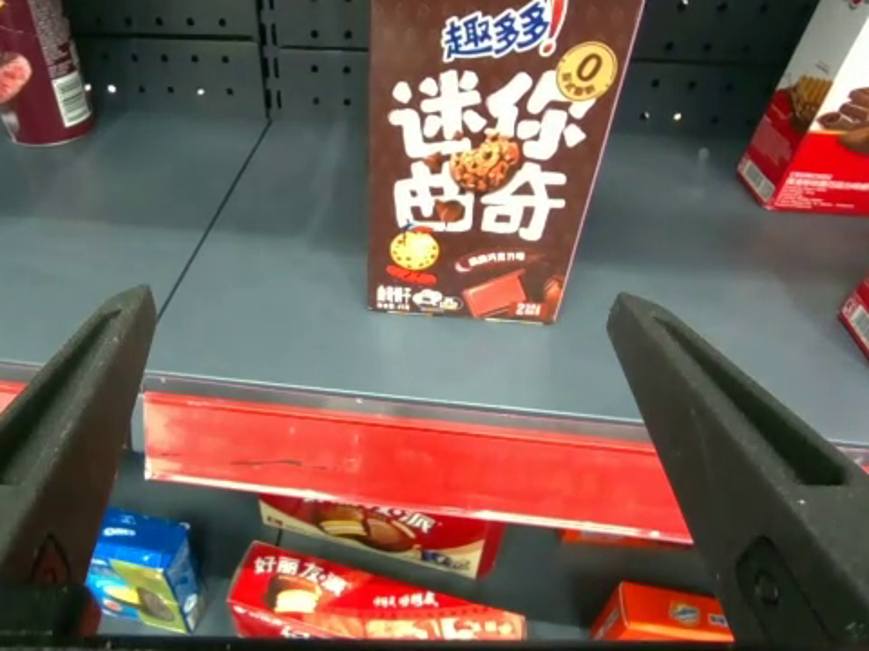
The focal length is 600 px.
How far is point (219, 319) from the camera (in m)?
0.28
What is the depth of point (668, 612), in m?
0.47
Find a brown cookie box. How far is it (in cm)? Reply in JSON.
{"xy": [495, 154], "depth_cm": 21.9}
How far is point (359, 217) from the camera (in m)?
0.34
